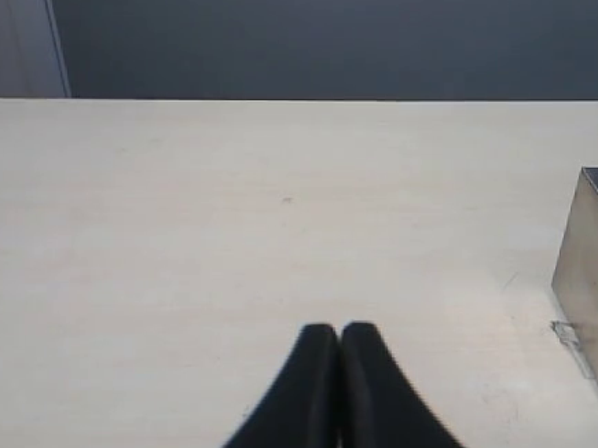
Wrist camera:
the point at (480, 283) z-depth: 45 cm
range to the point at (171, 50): 98 cm
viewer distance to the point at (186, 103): 70 cm
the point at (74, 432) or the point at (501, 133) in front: the point at (74, 432)
